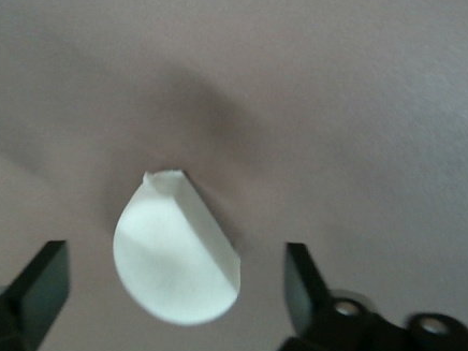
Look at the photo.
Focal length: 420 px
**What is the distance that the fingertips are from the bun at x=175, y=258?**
5 mm

